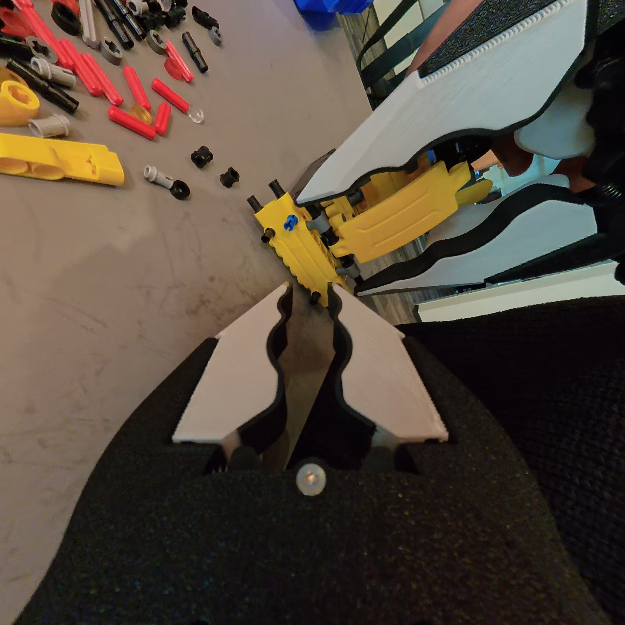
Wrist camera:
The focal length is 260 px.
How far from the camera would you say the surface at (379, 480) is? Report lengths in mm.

about 52 millimeters

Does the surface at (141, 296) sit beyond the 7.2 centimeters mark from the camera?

yes

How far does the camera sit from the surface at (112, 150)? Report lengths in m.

about 0.100 meters

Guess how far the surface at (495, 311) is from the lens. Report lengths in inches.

about 104.3 inches

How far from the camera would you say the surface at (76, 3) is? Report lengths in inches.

about 3.8 inches

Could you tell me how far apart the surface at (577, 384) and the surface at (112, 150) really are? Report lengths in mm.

about 257 millimeters

